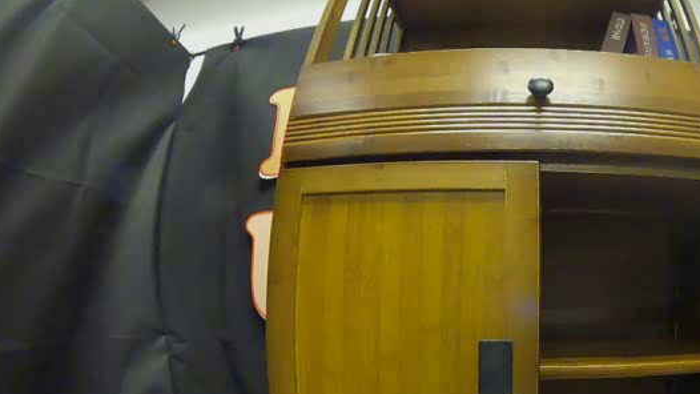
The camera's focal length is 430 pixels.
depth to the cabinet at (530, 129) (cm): 40.2
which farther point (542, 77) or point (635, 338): point (635, 338)
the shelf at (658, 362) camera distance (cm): 29.8
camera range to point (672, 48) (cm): 56.2
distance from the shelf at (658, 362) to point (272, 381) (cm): 40.5
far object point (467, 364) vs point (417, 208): point (417, 208)
